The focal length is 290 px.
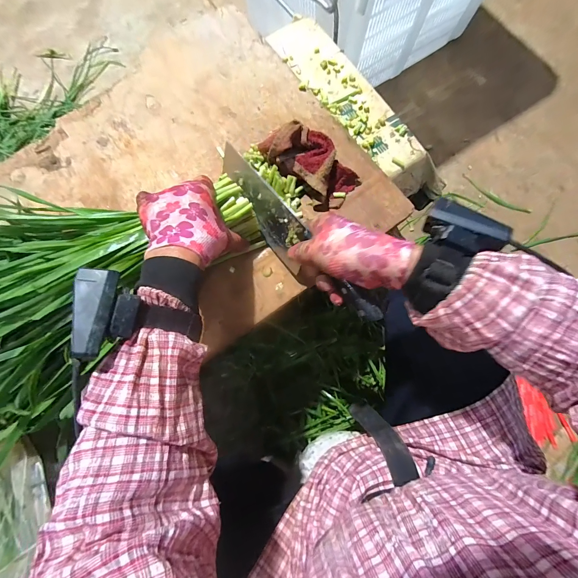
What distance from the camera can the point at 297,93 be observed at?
0.472 metres

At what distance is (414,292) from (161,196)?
0.276 meters

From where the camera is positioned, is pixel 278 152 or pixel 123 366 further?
pixel 278 152

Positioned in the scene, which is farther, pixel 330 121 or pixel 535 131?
pixel 535 131

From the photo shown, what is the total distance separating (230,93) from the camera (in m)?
0.471

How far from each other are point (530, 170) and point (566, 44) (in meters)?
0.604

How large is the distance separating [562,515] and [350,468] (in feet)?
0.698

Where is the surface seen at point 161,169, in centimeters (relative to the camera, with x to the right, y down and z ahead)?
(-19.3, -18.1, 43.8)

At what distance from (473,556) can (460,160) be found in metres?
0.998

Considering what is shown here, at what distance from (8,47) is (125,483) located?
4.970 ft

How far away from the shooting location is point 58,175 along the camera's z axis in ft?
1.419

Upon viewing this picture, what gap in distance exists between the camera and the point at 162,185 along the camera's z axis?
43.1cm

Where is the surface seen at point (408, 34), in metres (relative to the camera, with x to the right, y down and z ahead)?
(0.330, -0.706, 0.801)

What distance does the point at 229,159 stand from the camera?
1.271ft

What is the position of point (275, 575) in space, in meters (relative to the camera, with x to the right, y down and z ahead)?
(-0.016, 0.331, 0.334)

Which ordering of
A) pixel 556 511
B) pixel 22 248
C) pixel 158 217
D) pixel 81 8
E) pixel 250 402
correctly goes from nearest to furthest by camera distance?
pixel 556 511, pixel 158 217, pixel 22 248, pixel 250 402, pixel 81 8

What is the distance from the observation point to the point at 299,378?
625mm

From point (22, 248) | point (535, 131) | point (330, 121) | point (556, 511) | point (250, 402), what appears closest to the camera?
point (556, 511)

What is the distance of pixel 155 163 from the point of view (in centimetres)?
44.0

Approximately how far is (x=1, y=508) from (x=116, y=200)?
17.84 inches

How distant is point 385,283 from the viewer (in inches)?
11.07

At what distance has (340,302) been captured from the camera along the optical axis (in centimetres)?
31.1

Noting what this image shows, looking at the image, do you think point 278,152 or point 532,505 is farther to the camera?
point 278,152
